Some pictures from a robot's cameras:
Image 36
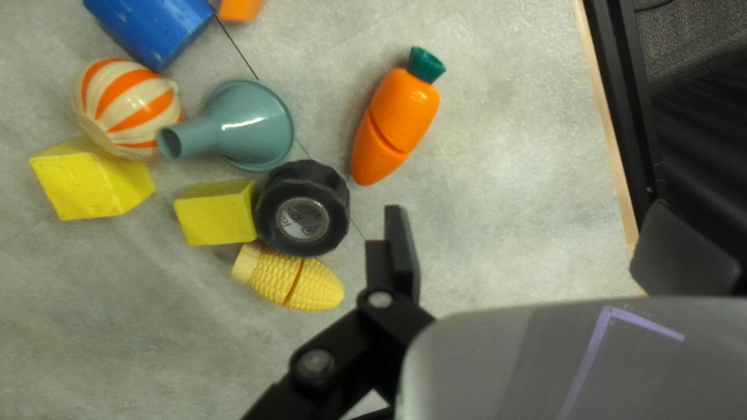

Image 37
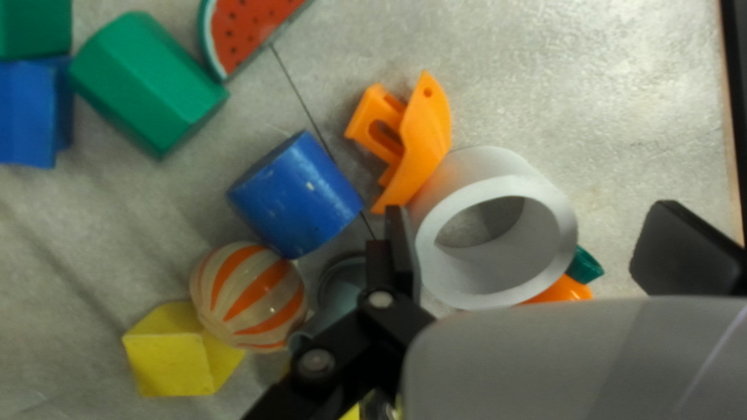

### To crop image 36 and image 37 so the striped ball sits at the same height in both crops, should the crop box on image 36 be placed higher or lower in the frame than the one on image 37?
higher

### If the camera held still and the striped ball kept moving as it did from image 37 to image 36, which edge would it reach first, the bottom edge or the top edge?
the top edge

